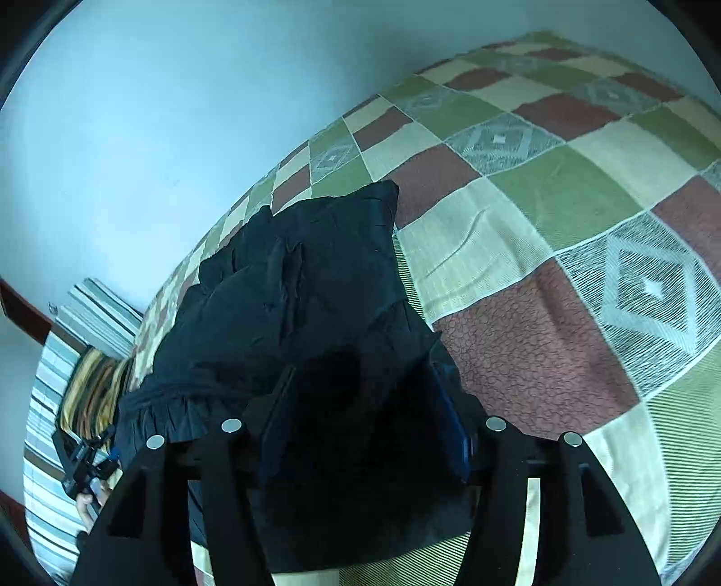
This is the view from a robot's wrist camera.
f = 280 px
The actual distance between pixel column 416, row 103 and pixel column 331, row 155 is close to 0.181 meters.
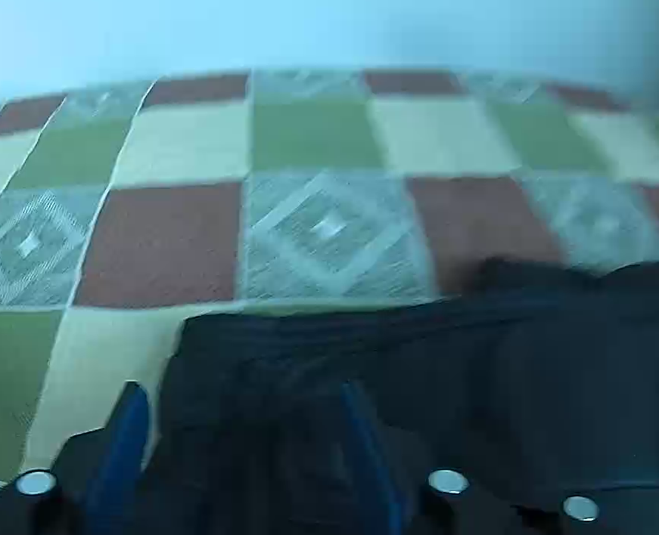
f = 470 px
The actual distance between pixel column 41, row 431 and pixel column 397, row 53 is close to 0.422 meters.
